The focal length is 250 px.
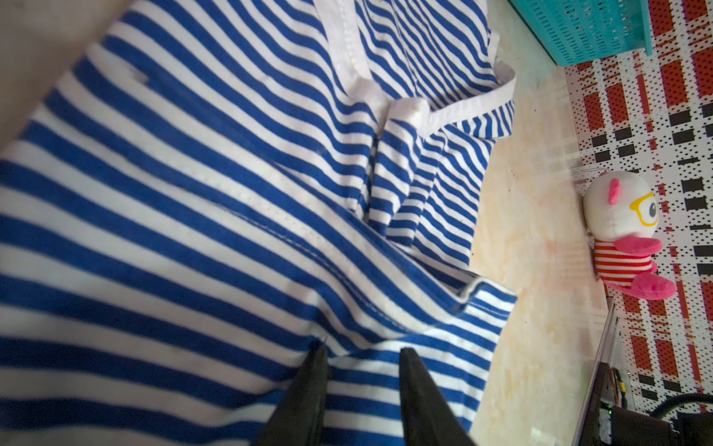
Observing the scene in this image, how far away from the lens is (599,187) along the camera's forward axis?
427 mm

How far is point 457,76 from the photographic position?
18.6 centimetres

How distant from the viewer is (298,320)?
8.8cm

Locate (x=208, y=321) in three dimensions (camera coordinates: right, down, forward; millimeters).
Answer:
(-46, 29, 77)

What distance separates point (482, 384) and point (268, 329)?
12.8 centimetres

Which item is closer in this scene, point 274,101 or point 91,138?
point 91,138

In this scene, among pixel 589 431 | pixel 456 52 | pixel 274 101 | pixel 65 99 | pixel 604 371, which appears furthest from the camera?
pixel 604 371

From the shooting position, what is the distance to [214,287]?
0.256ft

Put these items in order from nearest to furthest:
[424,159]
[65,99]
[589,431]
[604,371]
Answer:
[65,99] → [424,159] → [589,431] → [604,371]

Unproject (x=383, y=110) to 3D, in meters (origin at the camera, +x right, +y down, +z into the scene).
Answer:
(0.013, -0.051, 0.124)

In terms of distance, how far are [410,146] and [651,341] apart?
779mm

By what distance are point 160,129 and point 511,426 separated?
0.278 m

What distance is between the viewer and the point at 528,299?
0.246m

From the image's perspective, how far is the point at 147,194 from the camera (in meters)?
0.069

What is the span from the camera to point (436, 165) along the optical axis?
149 millimetres

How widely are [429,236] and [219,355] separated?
0.111m

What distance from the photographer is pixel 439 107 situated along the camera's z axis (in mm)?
170

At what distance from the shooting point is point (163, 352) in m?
0.070

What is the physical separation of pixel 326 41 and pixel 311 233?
0.262ft

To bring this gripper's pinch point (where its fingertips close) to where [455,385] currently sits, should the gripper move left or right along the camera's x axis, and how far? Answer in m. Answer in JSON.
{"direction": "right", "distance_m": 0.051}

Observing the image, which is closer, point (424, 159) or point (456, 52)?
point (424, 159)

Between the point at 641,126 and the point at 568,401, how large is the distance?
0.496 m

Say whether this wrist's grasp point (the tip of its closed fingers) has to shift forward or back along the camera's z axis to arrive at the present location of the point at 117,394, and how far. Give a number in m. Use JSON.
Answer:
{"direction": "back", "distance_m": 0.032}

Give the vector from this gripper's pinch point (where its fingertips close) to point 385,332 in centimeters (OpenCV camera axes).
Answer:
(1.1, -0.8, 0.5)

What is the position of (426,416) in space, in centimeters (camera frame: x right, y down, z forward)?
(1.7, 4.6, 6.3)

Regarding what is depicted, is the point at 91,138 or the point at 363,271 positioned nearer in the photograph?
the point at 91,138

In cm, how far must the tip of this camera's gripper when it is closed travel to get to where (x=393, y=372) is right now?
1.6
